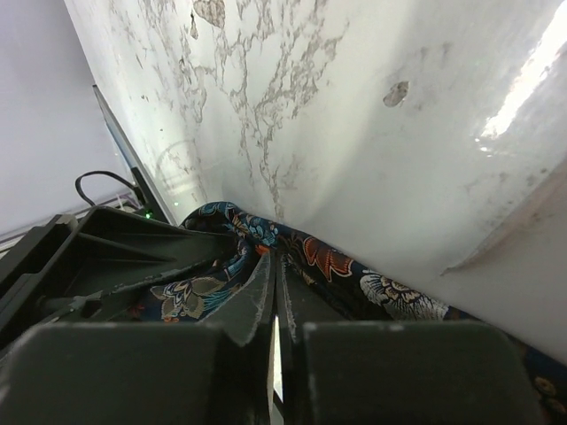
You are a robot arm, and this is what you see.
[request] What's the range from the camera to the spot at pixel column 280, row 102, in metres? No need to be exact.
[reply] 0.11 metres.
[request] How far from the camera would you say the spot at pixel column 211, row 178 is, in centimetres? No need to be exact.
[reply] 21 centimetres.
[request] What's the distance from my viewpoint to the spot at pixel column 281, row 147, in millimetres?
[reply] 118 millimetres.
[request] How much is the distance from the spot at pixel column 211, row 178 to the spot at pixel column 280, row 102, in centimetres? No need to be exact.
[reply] 11 centimetres.
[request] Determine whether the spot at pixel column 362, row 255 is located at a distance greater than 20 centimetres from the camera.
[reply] No.
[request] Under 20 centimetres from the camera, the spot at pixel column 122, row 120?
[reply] No.
